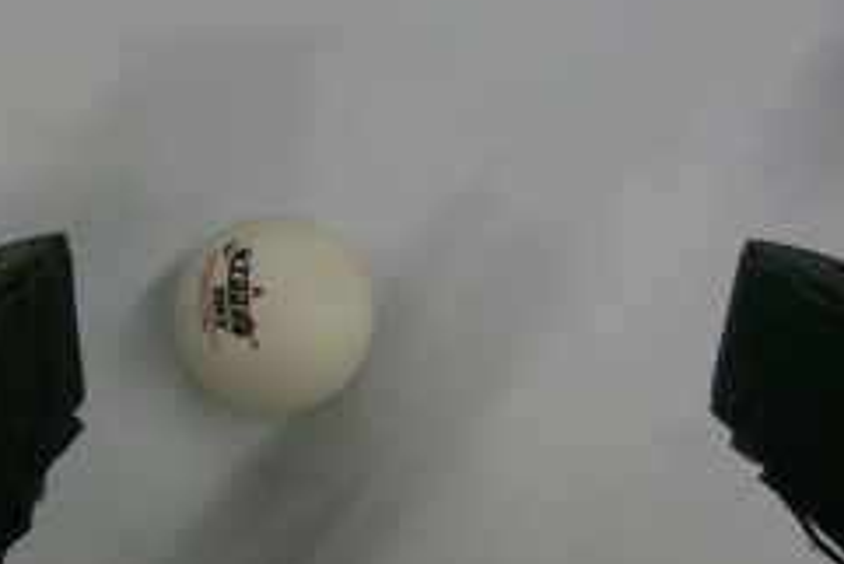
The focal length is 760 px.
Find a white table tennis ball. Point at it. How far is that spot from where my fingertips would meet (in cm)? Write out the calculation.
Where the fingertips would meet: pixel (394, 299), depth ~ 11.4 cm
White table tennis ball: pixel (274, 299), depth ~ 13.9 cm
Ahead = object depth - fingertip depth = 13.9 - 11.4 = 2.5 cm
Right of the fingertips ~ -1.9 cm
Down from the fingertips ~ 0.2 cm
Straight-line distance = sqrt(ahead**2 + right**2 + down**2) = sqrt(2.5**2 + (-1.9)**2 + 0.2**2) = 3.1 cm
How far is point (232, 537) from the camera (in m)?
0.162
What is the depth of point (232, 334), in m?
0.139
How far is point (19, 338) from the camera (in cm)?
8.0
